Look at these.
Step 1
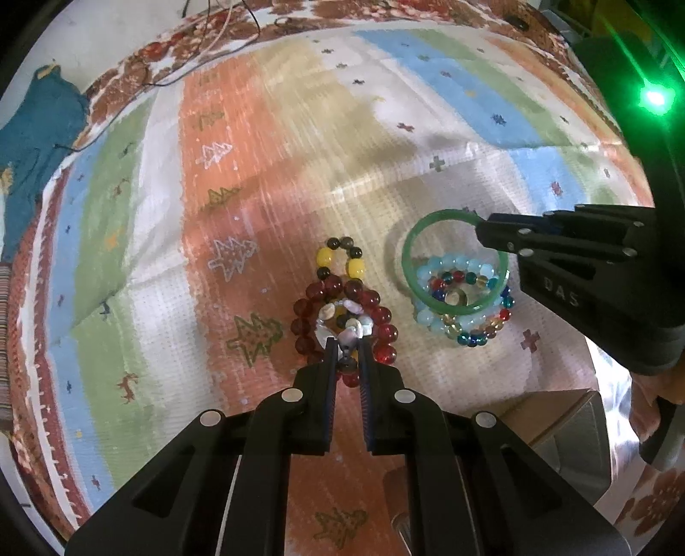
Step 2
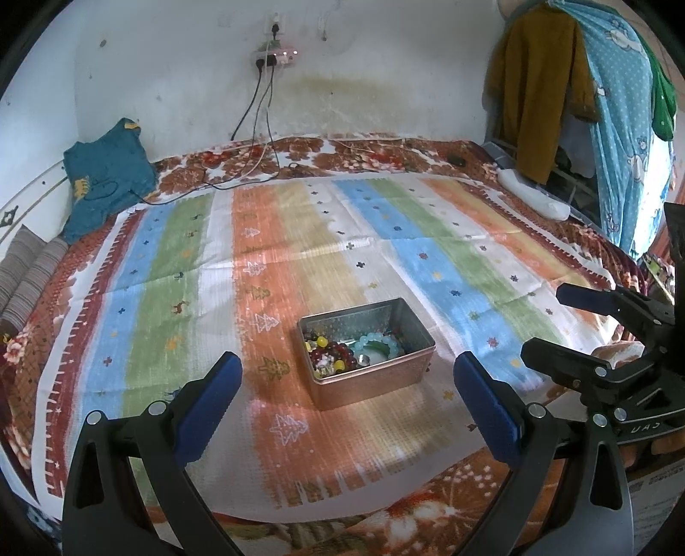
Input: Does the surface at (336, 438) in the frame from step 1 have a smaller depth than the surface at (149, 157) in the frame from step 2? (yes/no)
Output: Yes.
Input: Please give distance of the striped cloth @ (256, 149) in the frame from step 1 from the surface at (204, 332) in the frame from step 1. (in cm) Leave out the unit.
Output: 17.8
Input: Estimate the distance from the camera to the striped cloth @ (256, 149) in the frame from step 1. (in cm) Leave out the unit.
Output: 22.7
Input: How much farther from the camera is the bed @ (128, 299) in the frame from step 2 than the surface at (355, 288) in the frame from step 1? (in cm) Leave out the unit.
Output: 18.8
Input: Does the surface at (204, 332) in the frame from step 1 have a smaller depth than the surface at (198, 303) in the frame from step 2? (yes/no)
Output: Yes.
